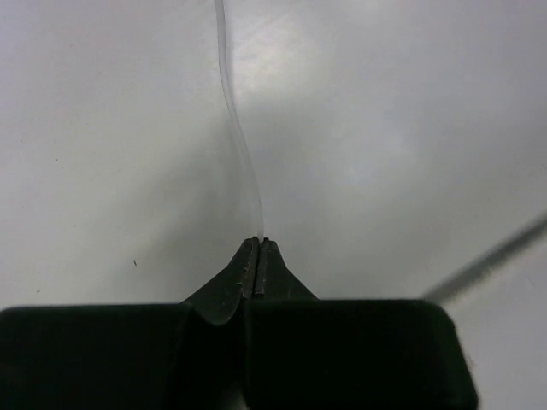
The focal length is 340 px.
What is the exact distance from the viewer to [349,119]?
0.523 feet

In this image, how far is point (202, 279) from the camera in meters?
0.176

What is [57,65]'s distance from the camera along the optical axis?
5.74 inches

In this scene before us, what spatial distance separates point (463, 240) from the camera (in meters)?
0.180

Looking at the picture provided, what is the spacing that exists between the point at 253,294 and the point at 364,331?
5.7 centimetres

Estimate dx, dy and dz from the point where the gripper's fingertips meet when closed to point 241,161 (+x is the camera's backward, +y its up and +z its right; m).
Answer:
(-0.013, 0.040, -0.010)

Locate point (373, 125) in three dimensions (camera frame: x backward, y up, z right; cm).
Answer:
(-16.1, 3.9, 4.6)

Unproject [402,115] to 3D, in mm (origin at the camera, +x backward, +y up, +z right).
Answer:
(-161, 43, 60)

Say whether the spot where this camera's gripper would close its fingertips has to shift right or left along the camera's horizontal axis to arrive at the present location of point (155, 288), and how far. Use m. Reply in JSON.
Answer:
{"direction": "left", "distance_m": 0.057}

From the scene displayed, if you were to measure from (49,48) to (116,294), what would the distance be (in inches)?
4.74

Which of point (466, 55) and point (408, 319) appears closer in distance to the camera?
point (408, 319)

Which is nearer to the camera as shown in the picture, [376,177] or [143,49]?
[143,49]

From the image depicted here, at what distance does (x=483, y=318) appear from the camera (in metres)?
0.191

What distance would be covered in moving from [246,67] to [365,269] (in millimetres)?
119

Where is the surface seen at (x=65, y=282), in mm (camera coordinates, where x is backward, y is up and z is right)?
(-172, -40, -110)

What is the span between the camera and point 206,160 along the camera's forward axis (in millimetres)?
160

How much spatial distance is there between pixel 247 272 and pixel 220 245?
72 millimetres

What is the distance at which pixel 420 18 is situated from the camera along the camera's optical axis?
0.492ft

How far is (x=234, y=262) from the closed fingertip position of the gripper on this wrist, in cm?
3.7

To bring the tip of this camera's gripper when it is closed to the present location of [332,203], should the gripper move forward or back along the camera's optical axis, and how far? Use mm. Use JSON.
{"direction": "forward", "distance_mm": 21}

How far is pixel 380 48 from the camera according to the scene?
0.152 metres

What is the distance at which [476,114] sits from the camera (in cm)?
16.3

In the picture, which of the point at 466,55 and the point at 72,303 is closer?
the point at 466,55

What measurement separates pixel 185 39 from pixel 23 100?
0.078 metres

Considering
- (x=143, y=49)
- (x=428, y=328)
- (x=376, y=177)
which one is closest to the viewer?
(x=428, y=328)

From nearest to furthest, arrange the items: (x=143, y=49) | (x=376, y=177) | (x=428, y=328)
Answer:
(x=428, y=328)
(x=143, y=49)
(x=376, y=177)
